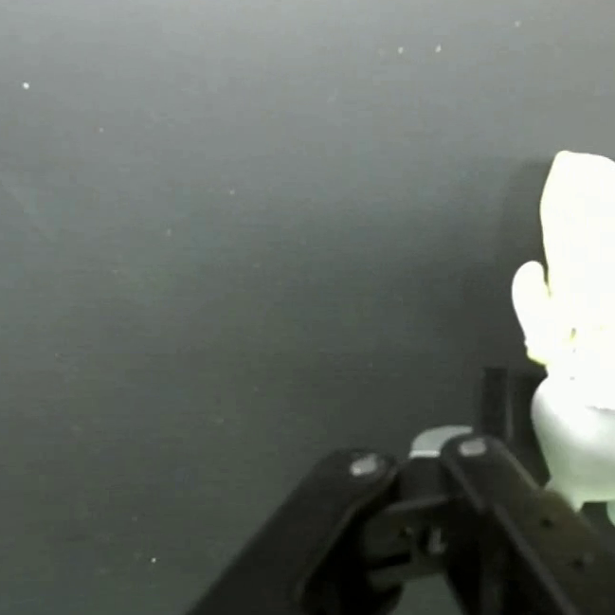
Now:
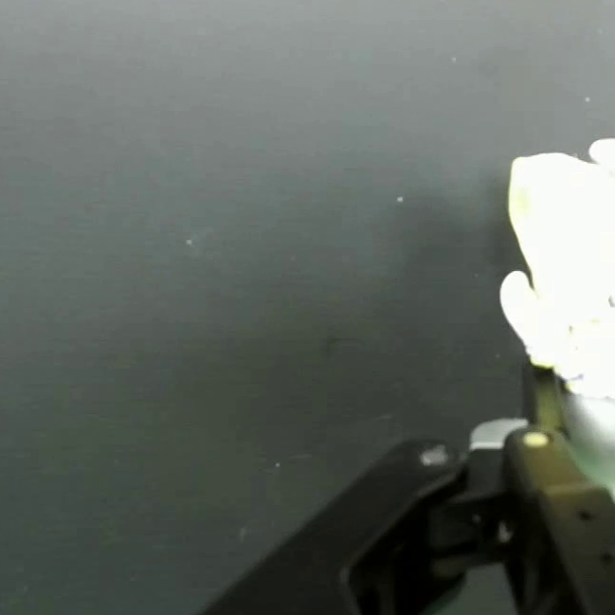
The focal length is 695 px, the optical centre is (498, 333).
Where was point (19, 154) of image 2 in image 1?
hidden
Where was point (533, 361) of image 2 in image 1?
moved
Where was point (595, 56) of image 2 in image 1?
out of view
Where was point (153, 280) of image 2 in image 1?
out of view
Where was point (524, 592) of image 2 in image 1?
on the gripper
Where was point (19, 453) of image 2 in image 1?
out of view
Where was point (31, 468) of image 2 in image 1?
out of view
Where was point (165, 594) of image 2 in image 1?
out of view
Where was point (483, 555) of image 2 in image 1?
on the gripper
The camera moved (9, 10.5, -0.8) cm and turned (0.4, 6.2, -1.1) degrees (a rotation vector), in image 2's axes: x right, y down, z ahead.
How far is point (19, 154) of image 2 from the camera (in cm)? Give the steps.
Match in image 1: hidden, so can't triangulate
Estimated depth ≈ 20.5 cm
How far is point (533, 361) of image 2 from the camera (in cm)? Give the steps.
Match in image 1: it moved, so can't triangulate
Estimated depth ≈ 16.0 cm
